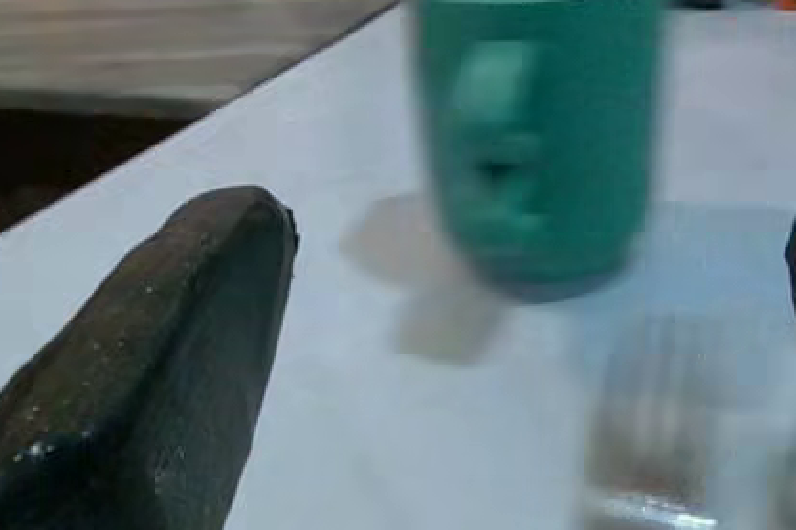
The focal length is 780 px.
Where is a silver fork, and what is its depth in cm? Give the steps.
Pixel: (645, 515)
Endpoints: (586, 487), (707, 487)
Apparent size = 707 - 586 = 121 px
Physical size ~ 2.6 cm
Depth = focal length * physical size / apparent size = 780 * 2.6 / 121 = 16.8 cm
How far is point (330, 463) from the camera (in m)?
0.18
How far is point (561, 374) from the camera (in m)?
0.21
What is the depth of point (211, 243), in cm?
7.8
